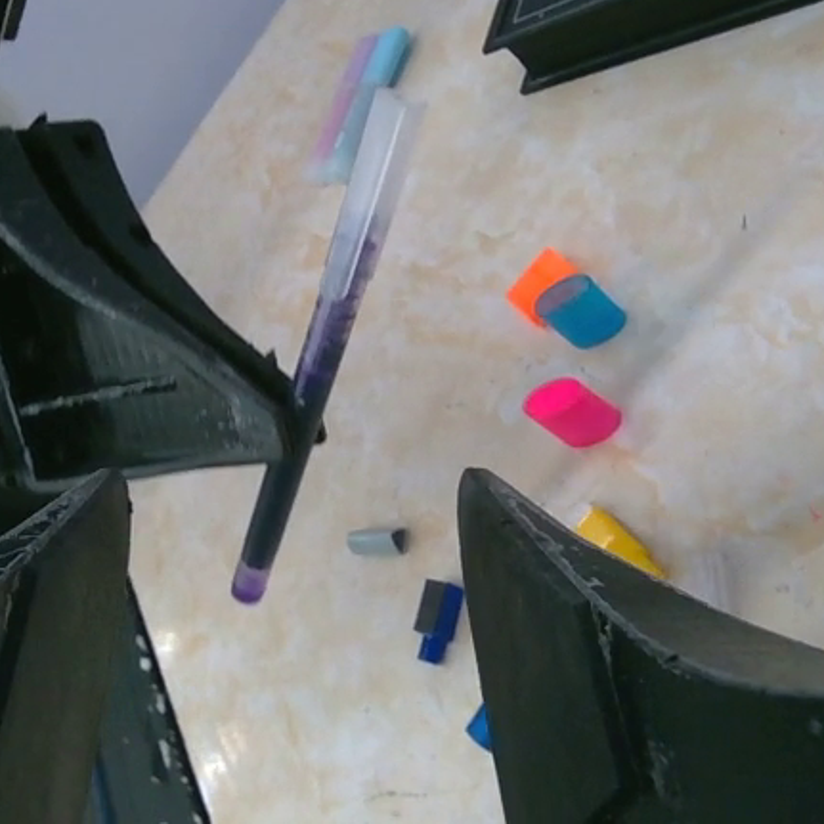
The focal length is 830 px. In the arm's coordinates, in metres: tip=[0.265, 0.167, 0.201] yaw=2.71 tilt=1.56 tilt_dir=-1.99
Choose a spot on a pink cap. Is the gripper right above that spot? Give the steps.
Pink cap: pixel (568, 408)
Where the gripper would land: (723, 716)
Error right in the image ≈ -0.014 m
Error up in the image ≈ 0.108 m
Image right, in the arm's axes = (cos(yaw), sin(yaw)) = (cos(2.71), sin(2.71)) = (-0.908, 0.418)
Image up, in the arm's axes = (-sin(yaw), cos(yaw)) = (-0.418, -0.908)
Move = error right × image right + error up × image up = -0.014 × (-0.908, 0.418) + 0.108 × (-0.418, -0.908) = (-0.032, -0.104) m
Goal = tip + move = (0.265, 0.167) + (-0.032, -0.104) = (0.233, 0.063) m
Length of the move = √((-0.032)² + (-0.104)²) = 0.109 m
Lined up (within 0.02 m)? 0.109 ≥ 0.02, so no
